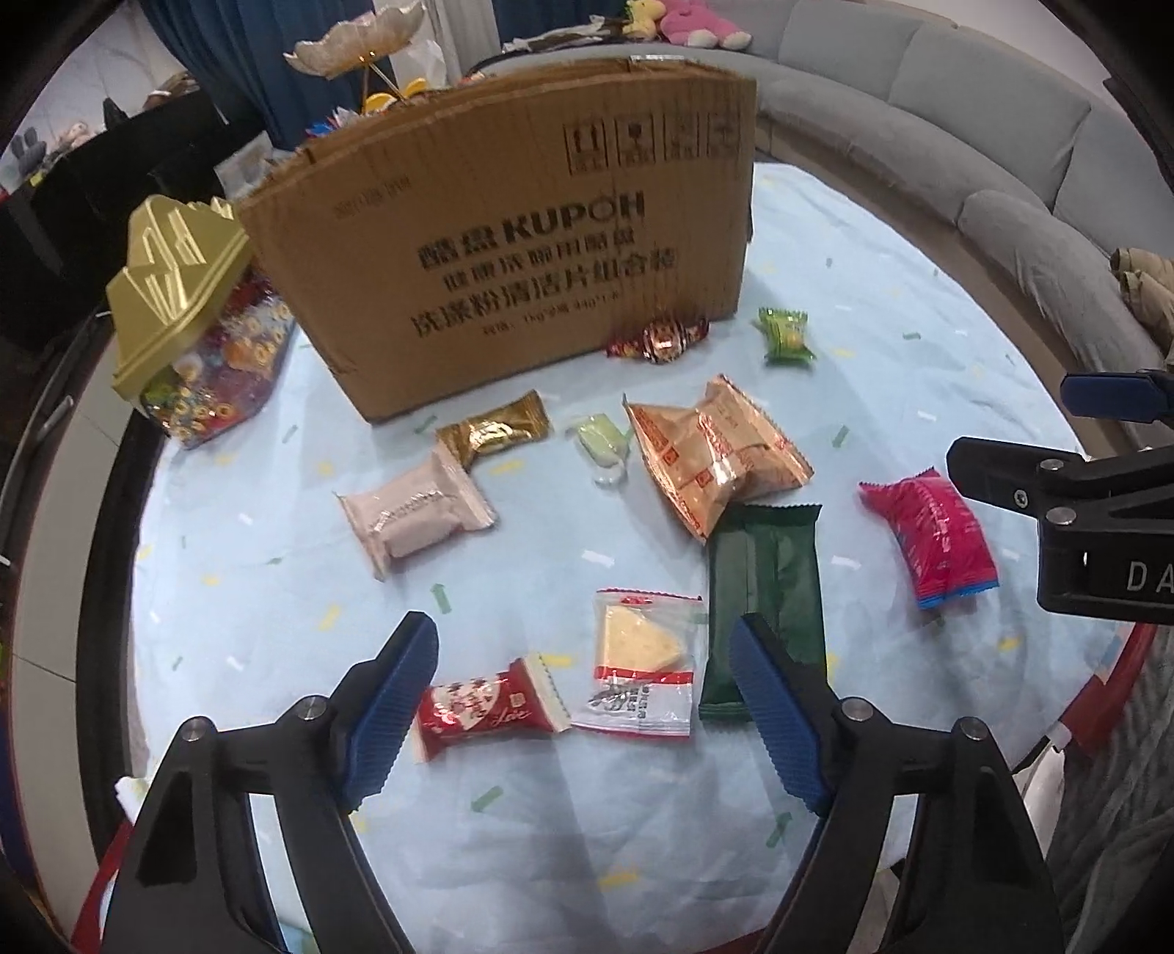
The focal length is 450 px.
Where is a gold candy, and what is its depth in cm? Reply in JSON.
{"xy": [494, 430], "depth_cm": 22.0}
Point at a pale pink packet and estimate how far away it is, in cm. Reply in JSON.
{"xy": [410, 514], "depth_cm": 18.6}
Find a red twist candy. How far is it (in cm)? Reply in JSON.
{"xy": [660, 338], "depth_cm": 23.0}
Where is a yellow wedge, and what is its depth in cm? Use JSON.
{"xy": [646, 661], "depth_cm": 16.0}
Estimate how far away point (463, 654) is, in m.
0.18
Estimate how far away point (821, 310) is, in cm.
25.0
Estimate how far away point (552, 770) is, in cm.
15.0
